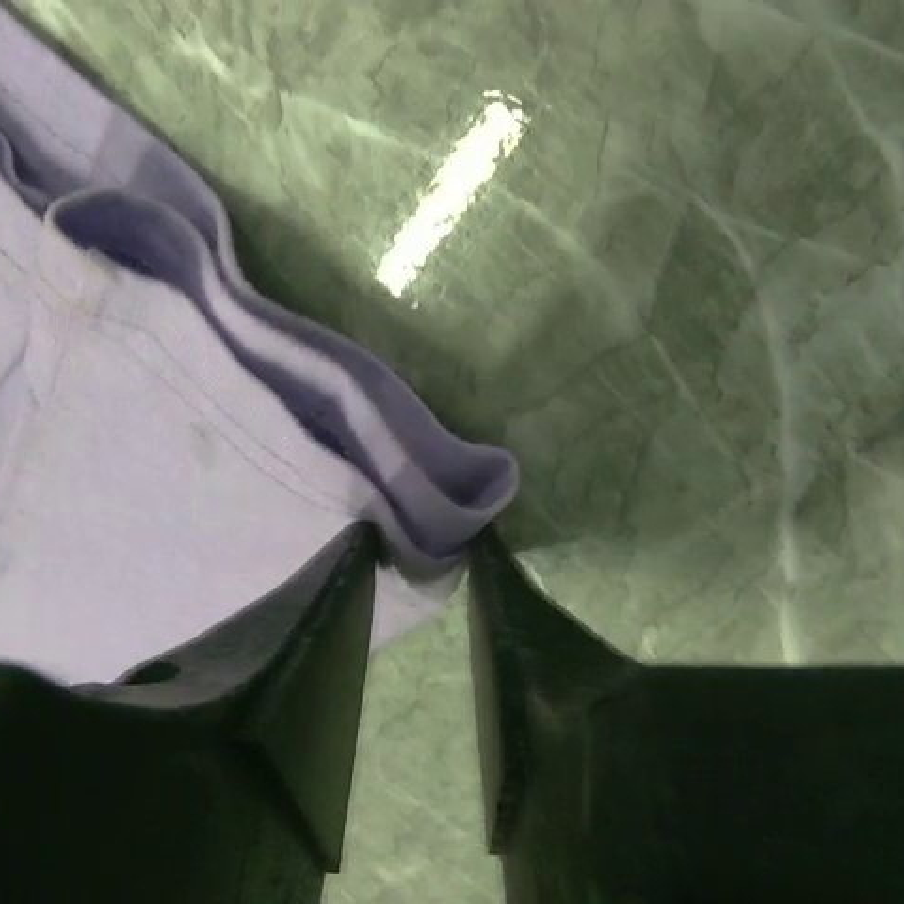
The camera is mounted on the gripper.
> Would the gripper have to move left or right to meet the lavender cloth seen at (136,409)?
left
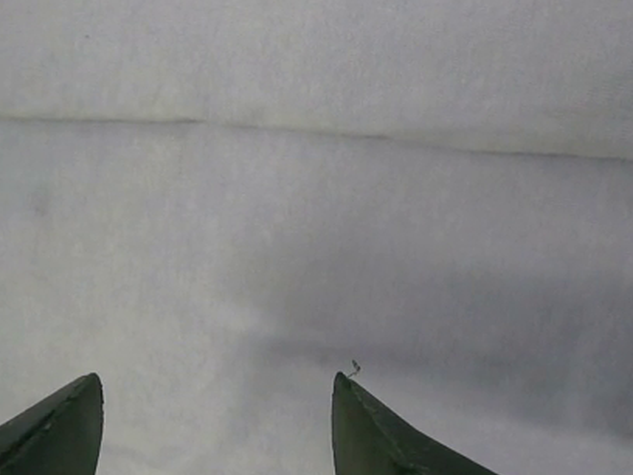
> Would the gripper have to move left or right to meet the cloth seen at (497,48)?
right
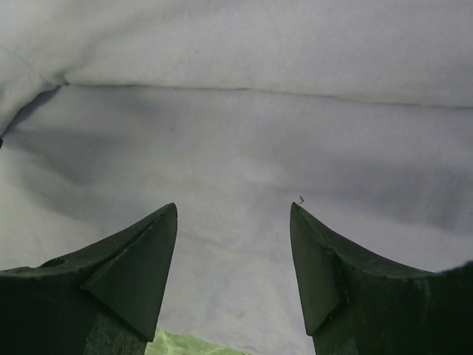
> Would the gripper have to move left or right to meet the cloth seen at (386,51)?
right
